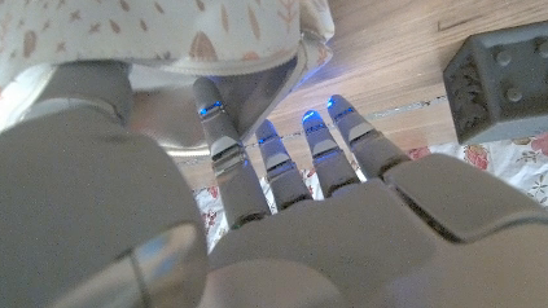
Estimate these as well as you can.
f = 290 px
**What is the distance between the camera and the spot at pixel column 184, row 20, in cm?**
8.8 cm.

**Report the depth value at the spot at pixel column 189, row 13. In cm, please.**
8.8 cm.

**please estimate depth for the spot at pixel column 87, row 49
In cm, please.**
8.9 cm.

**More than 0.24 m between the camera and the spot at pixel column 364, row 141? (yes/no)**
No.

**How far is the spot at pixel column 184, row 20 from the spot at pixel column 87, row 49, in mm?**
30 mm.

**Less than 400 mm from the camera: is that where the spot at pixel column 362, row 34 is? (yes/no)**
Yes.

